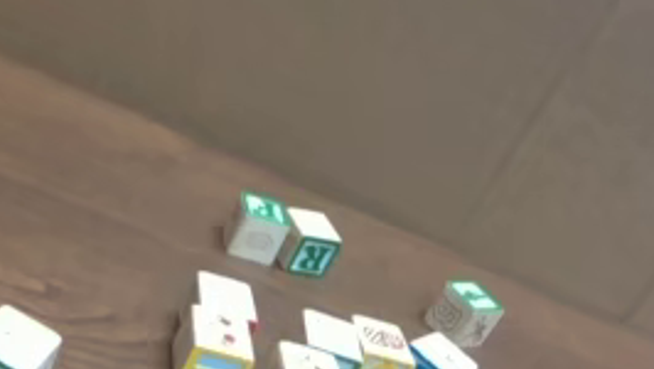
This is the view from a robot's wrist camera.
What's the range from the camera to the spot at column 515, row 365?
543 millimeters

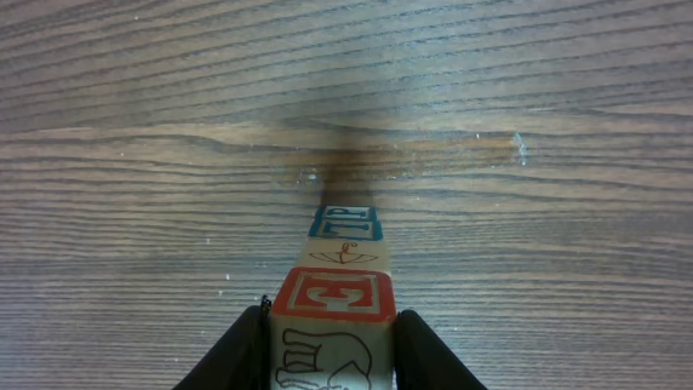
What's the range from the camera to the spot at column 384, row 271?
116 millimeters

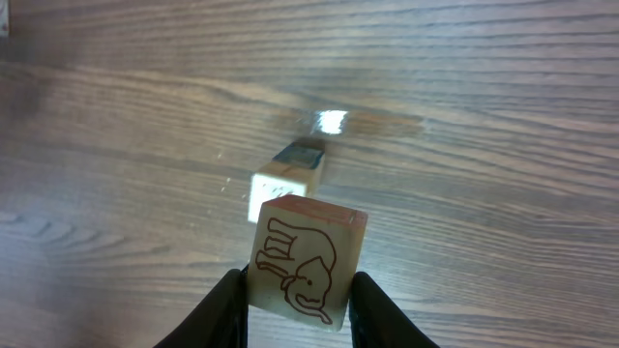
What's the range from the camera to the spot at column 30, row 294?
370 millimeters

